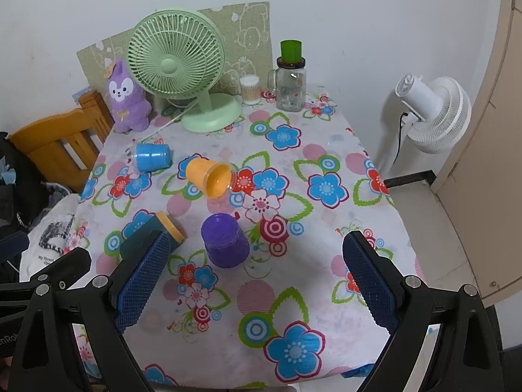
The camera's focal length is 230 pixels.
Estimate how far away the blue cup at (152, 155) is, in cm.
50.8
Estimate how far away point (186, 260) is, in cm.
35.4
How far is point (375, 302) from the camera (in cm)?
7.3
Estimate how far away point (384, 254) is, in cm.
32.2
